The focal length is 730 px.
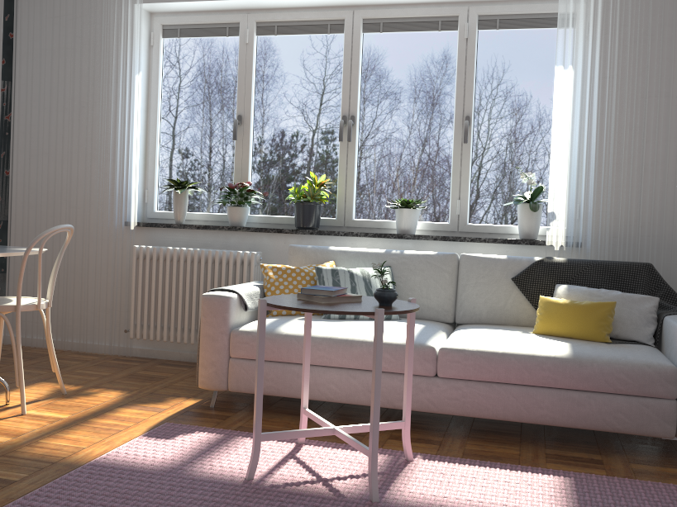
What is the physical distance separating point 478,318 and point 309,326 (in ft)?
4.23

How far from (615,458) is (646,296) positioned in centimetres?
91

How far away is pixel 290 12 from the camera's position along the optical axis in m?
4.99

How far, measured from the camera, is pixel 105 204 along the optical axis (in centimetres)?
506

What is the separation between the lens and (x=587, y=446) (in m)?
3.41

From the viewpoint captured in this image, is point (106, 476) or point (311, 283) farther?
point (311, 283)

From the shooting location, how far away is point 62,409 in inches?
144

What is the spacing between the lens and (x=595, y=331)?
11.6ft

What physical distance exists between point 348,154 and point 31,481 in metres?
2.94

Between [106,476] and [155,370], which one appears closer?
[106,476]

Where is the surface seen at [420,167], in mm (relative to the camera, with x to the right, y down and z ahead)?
(541, -571, 4831)

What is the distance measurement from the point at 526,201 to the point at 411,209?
2.33 feet

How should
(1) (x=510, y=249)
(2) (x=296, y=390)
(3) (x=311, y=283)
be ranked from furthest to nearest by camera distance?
(1) (x=510, y=249) > (3) (x=311, y=283) > (2) (x=296, y=390)

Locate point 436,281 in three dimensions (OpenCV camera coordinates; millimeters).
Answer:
(561, 157, 4183)

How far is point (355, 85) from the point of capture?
192 inches

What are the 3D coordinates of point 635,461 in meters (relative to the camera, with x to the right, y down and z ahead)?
(1.29, 0.91, 3.20)

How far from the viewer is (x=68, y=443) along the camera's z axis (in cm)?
312

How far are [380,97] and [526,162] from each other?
1.05m

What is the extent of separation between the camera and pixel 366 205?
4.93m

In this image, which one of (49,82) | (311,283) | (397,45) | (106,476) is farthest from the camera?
(49,82)

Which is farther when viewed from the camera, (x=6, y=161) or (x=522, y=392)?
(x=6, y=161)

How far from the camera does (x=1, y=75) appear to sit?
535 cm

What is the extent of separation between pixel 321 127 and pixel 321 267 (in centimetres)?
129
